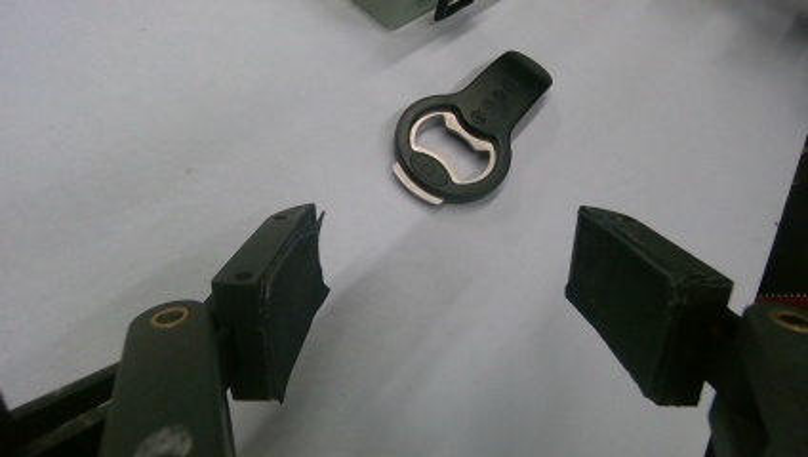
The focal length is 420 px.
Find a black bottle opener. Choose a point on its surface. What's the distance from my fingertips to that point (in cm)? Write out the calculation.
Where the fingertips would meet: at (441, 236), depth ≈ 11.2 cm
Black bottle opener: at (481, 111), depth ≈ 17.1 cm
Forward = object depth − fingertip depth = 17.1 − 11.2 = 5.9 cm
Right of the fingertips ≈ 2.2 cm
Down from the fingertips ≈ -5.1 cm
Total distance = √(forward² + right² + down²) = √(5.9² + 2.2² + (-5.1)²) = 8.1 cm
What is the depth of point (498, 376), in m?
0.132
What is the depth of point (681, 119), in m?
0.220
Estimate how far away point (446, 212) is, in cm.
15.5
